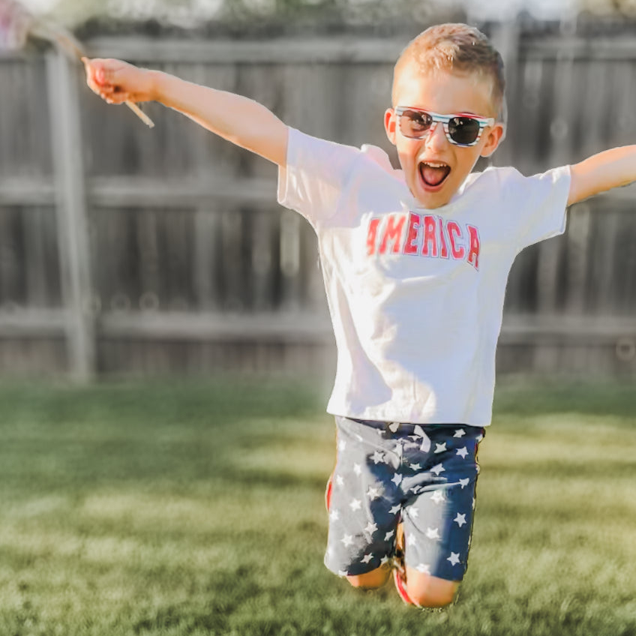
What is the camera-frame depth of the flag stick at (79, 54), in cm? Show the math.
Opposite edges: (31, 25), (153, 123)
Real span across the line of sight ≈ 40.6 cm
Span in pixels = sqrt((153 - 31)^2 + (123 - 25)^2) = 156 px
Focal length ≈ 890 px
Distance = focal length * real span / span in pixels = 890 * 40.6 / 156 = 231.6 cm
